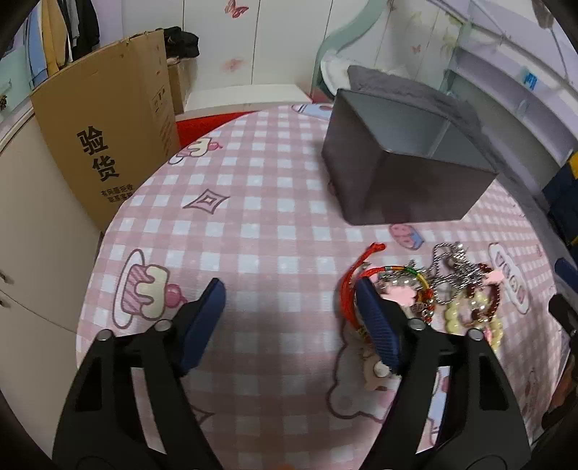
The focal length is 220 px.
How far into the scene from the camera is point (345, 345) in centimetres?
10.7

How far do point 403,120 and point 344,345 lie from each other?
20.5cm

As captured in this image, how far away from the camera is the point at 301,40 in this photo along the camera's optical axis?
0.950 metres

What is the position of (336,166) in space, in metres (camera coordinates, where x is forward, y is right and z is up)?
(0.172, 0.037, 0.045)

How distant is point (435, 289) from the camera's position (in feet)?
0.432

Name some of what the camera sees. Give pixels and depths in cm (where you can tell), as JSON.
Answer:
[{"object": "red cord bracelet", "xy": [349, 289]}, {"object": "cardboard box", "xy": [108, 137], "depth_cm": 47.6}, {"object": "grey metal box", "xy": [397, 163], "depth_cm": 11.3}, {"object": "pink checked tablecloth", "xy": [253, 231], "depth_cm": 14.5}, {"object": "silver chain", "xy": [452, 268]}]

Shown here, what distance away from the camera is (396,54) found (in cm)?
106.1

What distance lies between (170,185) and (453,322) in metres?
0.240

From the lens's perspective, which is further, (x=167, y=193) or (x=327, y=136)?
(x=327, y=136)

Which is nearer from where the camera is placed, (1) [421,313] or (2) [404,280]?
(1) [421,313]

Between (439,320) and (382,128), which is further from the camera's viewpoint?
(382,128)

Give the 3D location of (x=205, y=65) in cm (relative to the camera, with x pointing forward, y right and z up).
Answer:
(93.9, -46.5, 86.2)

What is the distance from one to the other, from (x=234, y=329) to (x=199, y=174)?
0.413ft

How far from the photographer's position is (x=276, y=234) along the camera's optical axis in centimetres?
14.6

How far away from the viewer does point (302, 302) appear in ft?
0.396

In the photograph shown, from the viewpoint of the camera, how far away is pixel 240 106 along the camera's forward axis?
36.68 inches

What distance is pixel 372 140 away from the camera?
0.371 ft

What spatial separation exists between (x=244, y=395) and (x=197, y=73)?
135.8 centimetres
